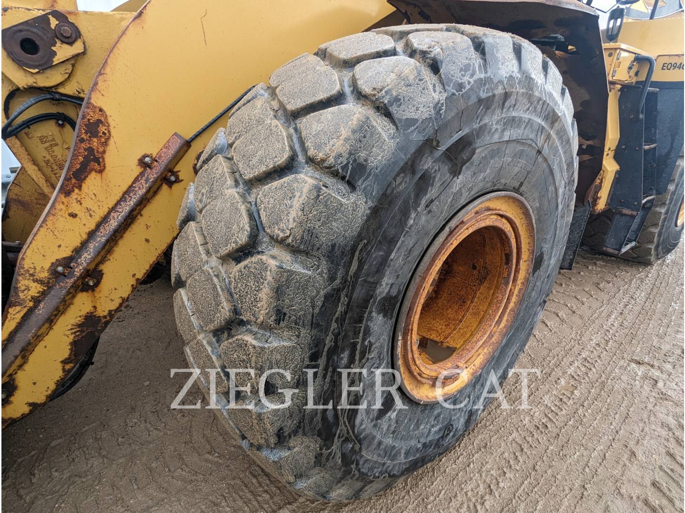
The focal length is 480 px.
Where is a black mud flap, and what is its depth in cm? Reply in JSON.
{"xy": [574, 235], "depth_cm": 213.0}
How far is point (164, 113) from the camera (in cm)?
126.0
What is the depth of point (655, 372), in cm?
207.3
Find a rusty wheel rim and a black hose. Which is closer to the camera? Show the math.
Rusty wheel rim: at (464, 297), depth ≈ 162.9 cm
Black hose: at (219, 115), depth ≈ 132.6 cm
Compare the depths: 132.6 < 162.9
Answer: black hose
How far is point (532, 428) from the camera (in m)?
1.77
